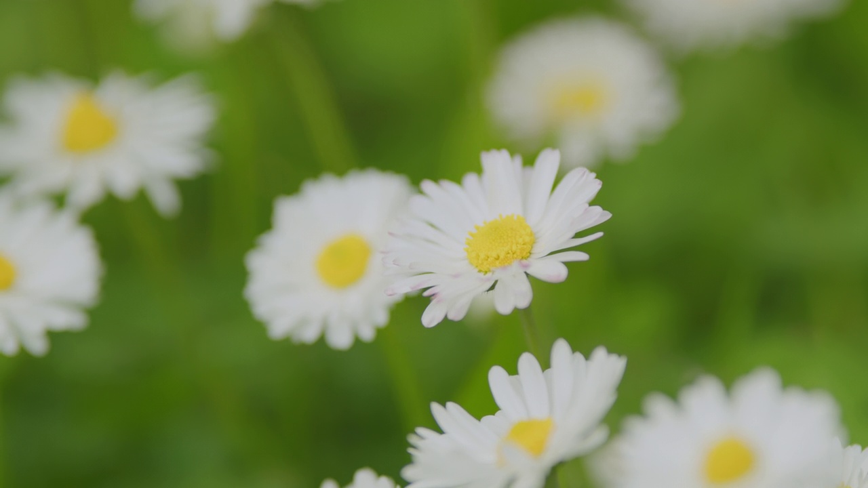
length (the in-focus daisy at (493,234)) = 24 mm
